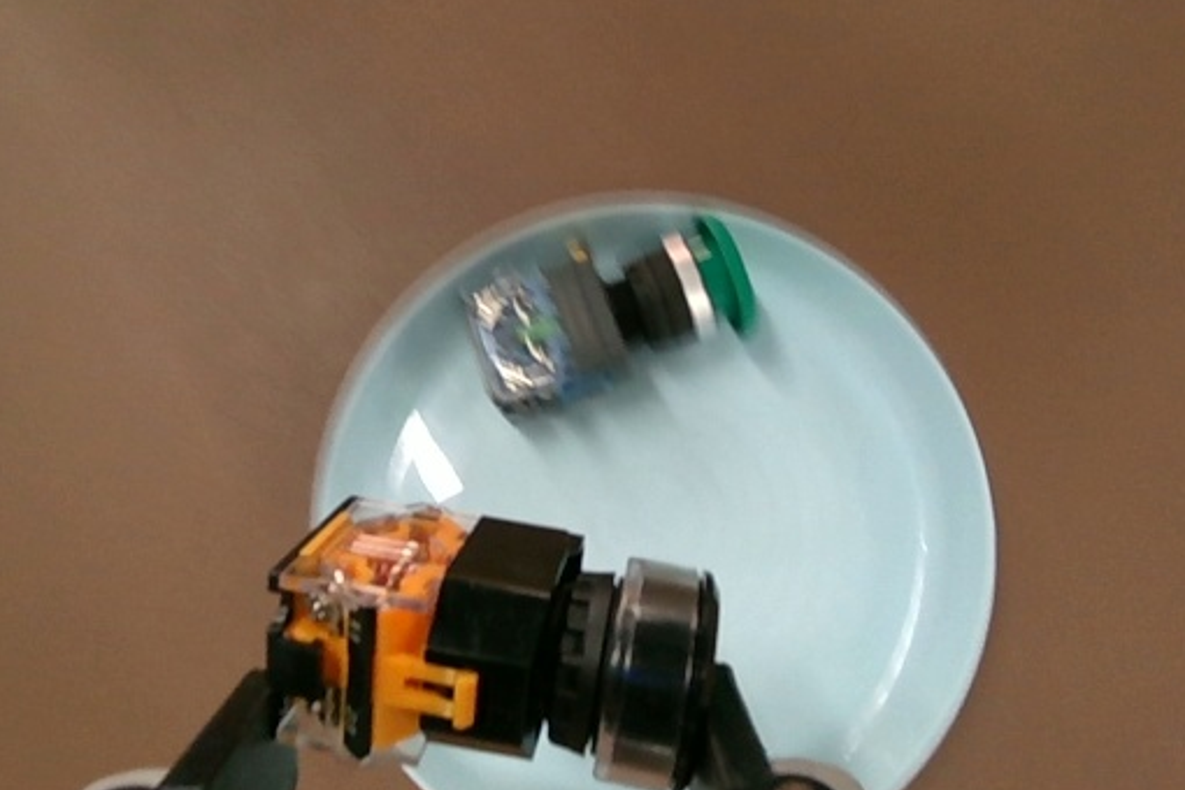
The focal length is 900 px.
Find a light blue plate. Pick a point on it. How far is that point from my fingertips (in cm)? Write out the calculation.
Where the fingertips would meet: pixel (489, 704), depth ≈ 16.4 cm
Light blue plate: pixel (795, 458), depth ≈ 26.3 cm
Forward = object depth − fingertip depth = 26.3 − 16.4 = 9.9 cm
Right of the fingertips ≈ 8.3 cm
Down from the fingertips ≈ -3.4 cm
Total distance = √(forward² + right² + down²) = √(9.9² + 8.3² + (-3.4)²) = 13.4 cm
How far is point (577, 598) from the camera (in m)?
0.136
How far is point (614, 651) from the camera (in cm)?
13.0
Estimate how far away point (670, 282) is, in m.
0.250
